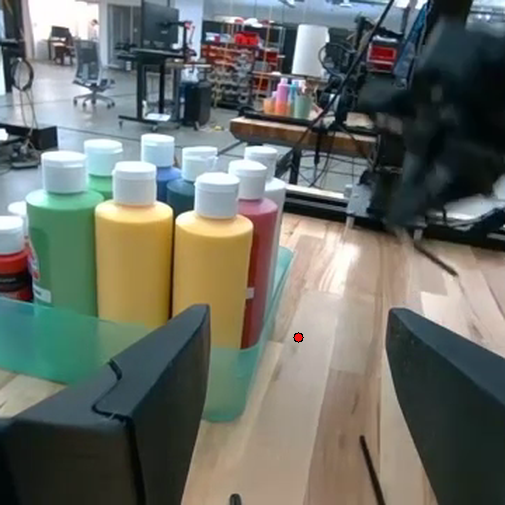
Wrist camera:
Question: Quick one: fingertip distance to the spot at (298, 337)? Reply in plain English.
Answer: The spot at (298, 337) lies roughly 34.8 centimetres from the fingertips.

